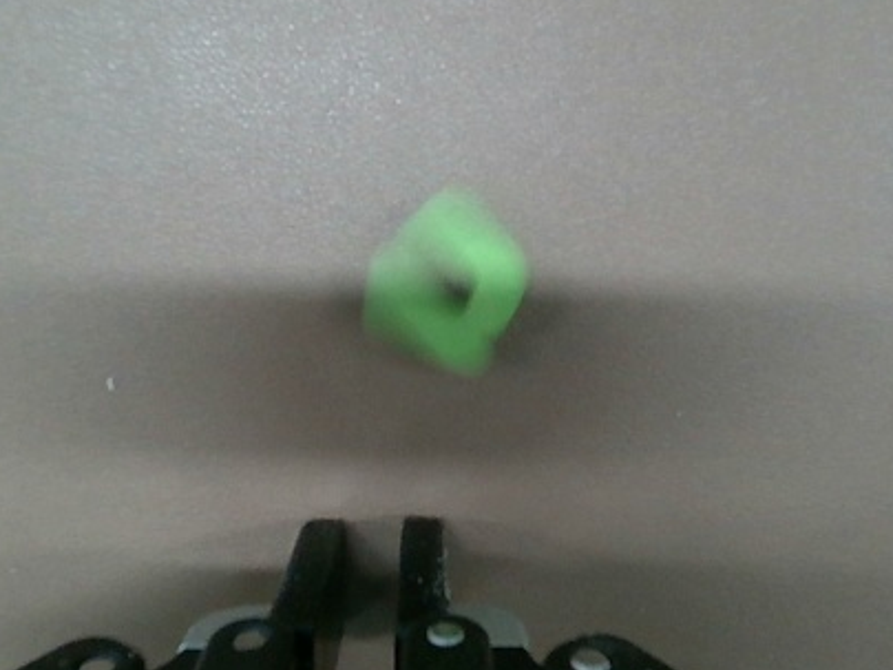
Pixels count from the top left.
The blurred green letter located at 445,286, relative to the gripper: left side or right side? right
Up or down, going by the wrist camera, to point the end effector at the blurred green letter located at 445,286? up
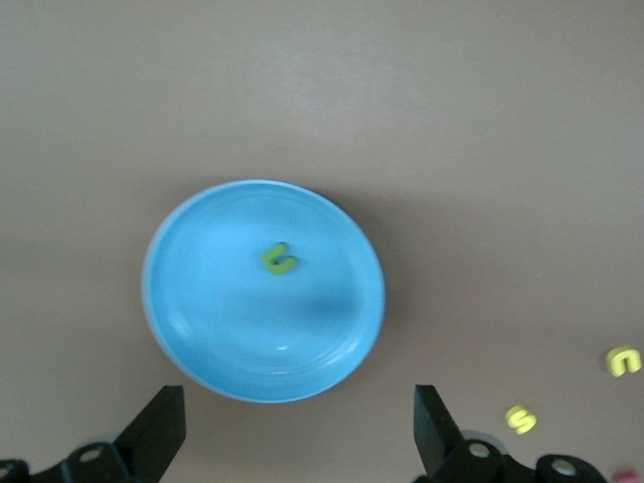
The blue plate located at 202,333, relative to the gripper: left side or right side? left
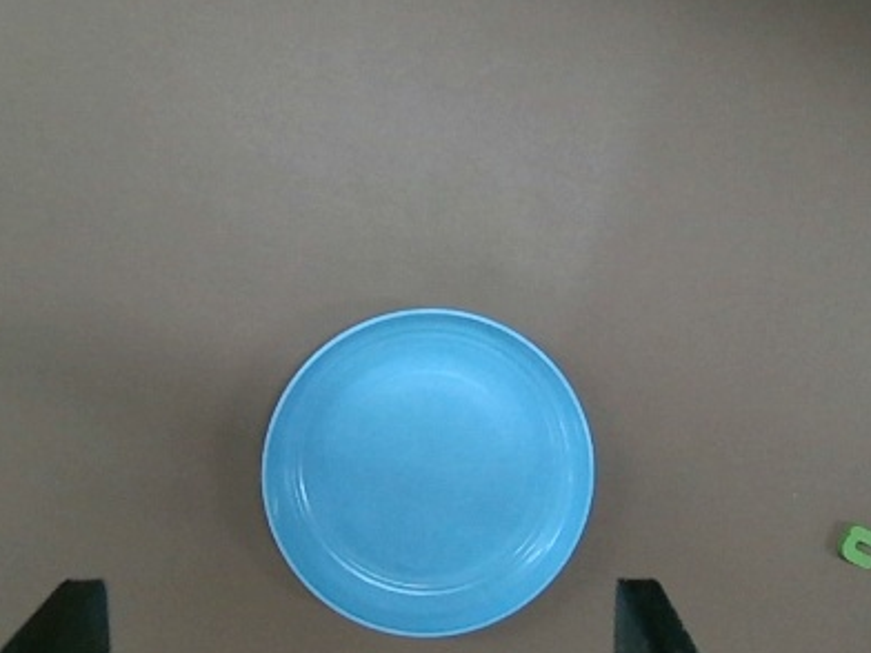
The blue plate located at 425,474, relative to the gripper: left side or right side? right
